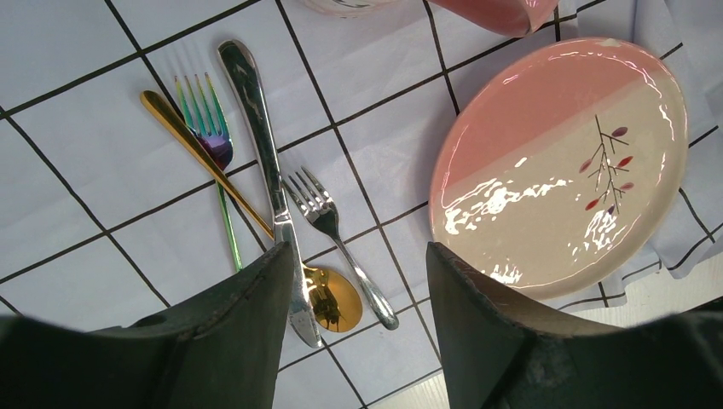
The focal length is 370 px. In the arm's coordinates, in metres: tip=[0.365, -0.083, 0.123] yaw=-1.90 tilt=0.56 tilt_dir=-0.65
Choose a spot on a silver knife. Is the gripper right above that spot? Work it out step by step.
Silver knife: pixel (237, 59)
Going straight down, the gripper lands at: (330, 177)
Gap right in the image ≈ -0.051 m
Gap up in the image ≈ 0.076 m
Image right, in the arm's axes = (cos(yaw), sin(yaw)) = (cos(-1.90), sin(-1.90)) = (-0.323, -0.946)
Image up, in the arm's axes = (-sin(yaw), cos(yaw)) = (0.946, -0.323)
Move = gap right × image right + gap up × image up = -0.051 × (-0.323, -0.946) + 0.076 × (0.946, -0.323) = (0.088, 0.024) m
Target = tip + move = (0.365, -0.083) + (0.088, 0.024) = (0.453, -0.059) m
Length of the move = √(0.088² + 0.024²) = 0.091 m
Lined up (within 0.02 m)? 0.091 ≥ 0.02, so no
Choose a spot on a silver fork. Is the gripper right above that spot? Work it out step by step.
Silver fork: pixel (320, 212)
Going straight down, the gripper lands at: (330, 177)
Gap right in the image ≈ -0.008 m
Gap up in the image ≈ -0.025 m
Image right, in the arm's axes = (cos(yaw), sin(yaw)) = (cos(-1.90), sin(-1.90)) = (-0.323, -0.946)
Image up, in the arm's axes = (-sin(yaw), cos(yaw)) = (0.946, -0.323)
Move = gap right × image right + gap up × image up = -0.008 × (-0.323, -0.946) + (-0.025) × (0.946, -0.323) = (-0.021, 0.016) m
Target = tip + move = (0.365, -0.083) + (-0.021, 0.016) = (0.344, -0.067) m
Length of the move = √((-0.021)² + 0.016²) = 0.026 m
Lined up (within 0.02 m)? 0.026 ≥ 0.02, so no
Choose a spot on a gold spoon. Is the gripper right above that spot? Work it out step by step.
Gold spoon: pixel (335, 298)
Going straight down, the gripper lands at: (330, 177)
Gap right in the image ≈ 0.000 m
Gap up in the image ≈ -0.098 m
Image right, in the arm's axes = (cos(yaw), sin(yaw)) = (cos(-1.90), sin(-1.90)) = (-0.323, -0.946)
Image up, in the arm's axes = (-sin(yaw), cos(yaw)) = (0.946, -0.323)
Move = gap right × image right + gap up × image up = 0.000 × (-0.323, -0.946) + (-0.098) × (0.946, -0.323) = (-0.093, 0.032) m
Target = tip + move = (0.365, -0.083) + (-0.093, 0.032) = (0.272, -0.051) m
Length of the move = √((-0.093)² + 0.032²) = 0.098 m
Lined up (within 0.02 m)? 0.098 ≥ 0.02, so no
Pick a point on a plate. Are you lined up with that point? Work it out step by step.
Plate: pixel (561, 166)
Going straight down, the gripper lands at: (330, 177)
Gap right in the image ≈ 0.176 m
Gap up in the image ≈ -0.001 m
Image right, in the arm's axes = (cos(yaw), sin(yaw)) = (cos(-1.90), sin(-1.90)) = (-0.323, -0.946)
Image up, in the arm's axes = (-sin(yaw), cos(yaw)) = (0.946, -0.323)
Move = gap right × image right + gap up × image up = 0.176 × (-0.323, -0.946) + (-0.001) × (0.946, -0.323) = (-0.058, -0.166) m
Target = tip + move = (0.365, -0.083) + (-0.058, -0.166) = (0.307, -0.249) m
Length of the move = √((-0.058)² + (-0.166)²) = 0.176 m
Lined up (within 0.02 m)? 0.176 ≥ 0.02, so no
